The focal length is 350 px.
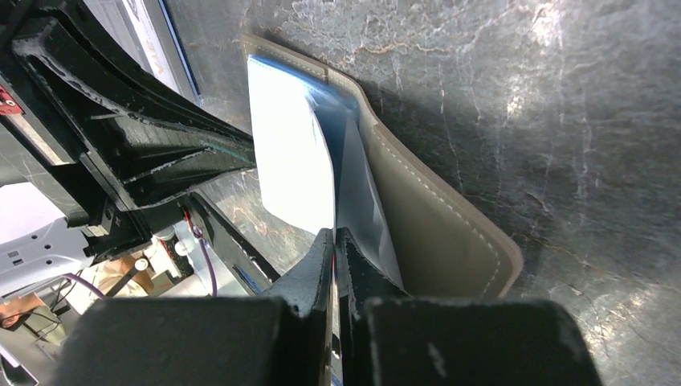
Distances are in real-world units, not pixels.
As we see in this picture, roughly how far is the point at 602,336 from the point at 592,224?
3.8cm

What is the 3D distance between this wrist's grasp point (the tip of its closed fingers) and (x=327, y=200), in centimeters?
1.8

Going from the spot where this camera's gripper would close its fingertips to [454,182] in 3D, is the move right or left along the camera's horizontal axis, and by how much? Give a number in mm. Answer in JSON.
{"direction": "right", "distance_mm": 40}

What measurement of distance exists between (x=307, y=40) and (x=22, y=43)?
0.10m

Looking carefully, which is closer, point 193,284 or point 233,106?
point 233,106

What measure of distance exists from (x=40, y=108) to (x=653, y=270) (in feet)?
0.67

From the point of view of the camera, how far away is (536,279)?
0.11 m

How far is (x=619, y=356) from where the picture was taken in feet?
0.32

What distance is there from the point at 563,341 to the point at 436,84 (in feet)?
0.28

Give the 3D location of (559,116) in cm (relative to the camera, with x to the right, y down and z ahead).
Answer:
(5.2, -1.9, 8.2)

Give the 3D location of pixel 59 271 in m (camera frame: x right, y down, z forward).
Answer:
(-0.342, 0.094, 0.420)

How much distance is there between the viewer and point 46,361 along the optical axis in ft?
2.40

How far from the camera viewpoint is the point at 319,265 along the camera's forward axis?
98 millimetres

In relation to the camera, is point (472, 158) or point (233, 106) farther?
point (233, 106)

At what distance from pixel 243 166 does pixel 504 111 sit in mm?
158

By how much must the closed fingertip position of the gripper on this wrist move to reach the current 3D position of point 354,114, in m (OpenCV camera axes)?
(0.007, -0.047, -0.020)

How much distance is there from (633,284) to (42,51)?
0.20 m

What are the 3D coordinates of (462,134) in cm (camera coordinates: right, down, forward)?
(3.7, -1.8, 10.5)

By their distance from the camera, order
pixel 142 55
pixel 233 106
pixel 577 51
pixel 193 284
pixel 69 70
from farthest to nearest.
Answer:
pixel 193 284 → pixel 142 55 → pixel 233 106 → pixel 69 70 → pixel 577 51

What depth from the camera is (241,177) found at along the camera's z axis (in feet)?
0.96

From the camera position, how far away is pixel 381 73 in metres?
0.12

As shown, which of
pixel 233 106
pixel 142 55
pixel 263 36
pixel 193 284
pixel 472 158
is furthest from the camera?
pixel 193 284

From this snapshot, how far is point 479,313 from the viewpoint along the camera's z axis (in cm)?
3.2

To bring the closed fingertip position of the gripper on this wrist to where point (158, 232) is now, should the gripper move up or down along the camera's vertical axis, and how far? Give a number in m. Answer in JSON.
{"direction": "down", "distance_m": 0.044}

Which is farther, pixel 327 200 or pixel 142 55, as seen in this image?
pixel 142 55

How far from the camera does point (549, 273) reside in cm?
10.4

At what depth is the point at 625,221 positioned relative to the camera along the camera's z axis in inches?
3.19
